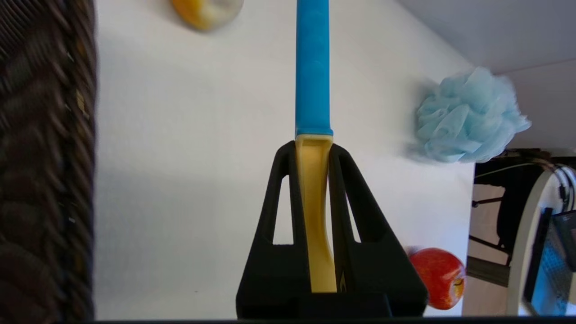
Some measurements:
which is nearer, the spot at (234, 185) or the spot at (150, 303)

The spot at (150, 303)

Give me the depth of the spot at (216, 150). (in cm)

25.9 cm

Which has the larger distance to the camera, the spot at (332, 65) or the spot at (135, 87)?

The spot at (332, 65)

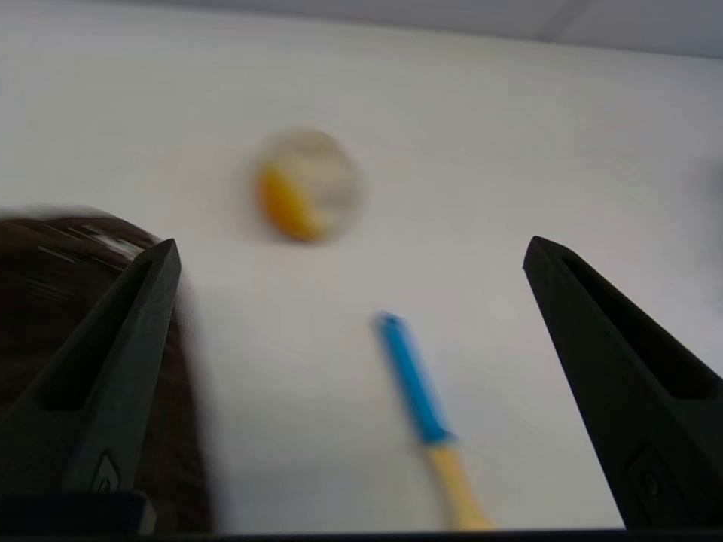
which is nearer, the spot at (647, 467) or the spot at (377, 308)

The spot at (647, 467)

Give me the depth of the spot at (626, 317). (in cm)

9.6 cm

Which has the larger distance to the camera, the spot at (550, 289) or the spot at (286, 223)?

The spot at (286, 223)

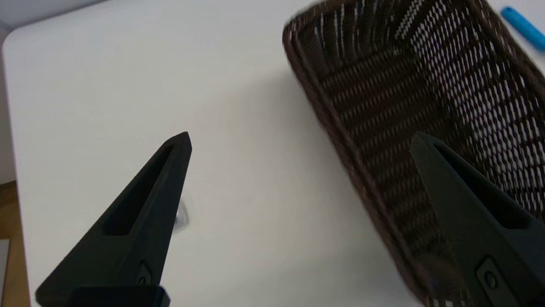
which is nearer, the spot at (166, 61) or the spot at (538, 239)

The spot at (538, 239)

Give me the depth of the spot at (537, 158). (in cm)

27.3 cm

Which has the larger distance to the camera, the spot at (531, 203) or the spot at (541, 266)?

The spot at (531, 203)

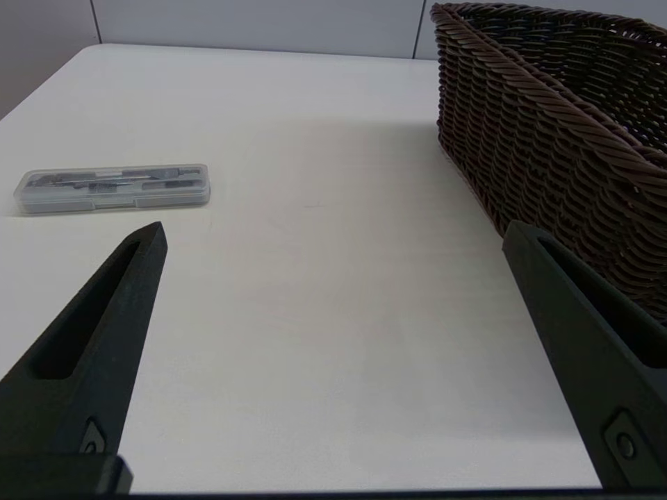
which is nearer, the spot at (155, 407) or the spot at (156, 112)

The spot at (155, 407)

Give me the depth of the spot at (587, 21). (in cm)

39.6 cm

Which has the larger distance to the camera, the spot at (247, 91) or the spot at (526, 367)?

The spot at (247, 91)

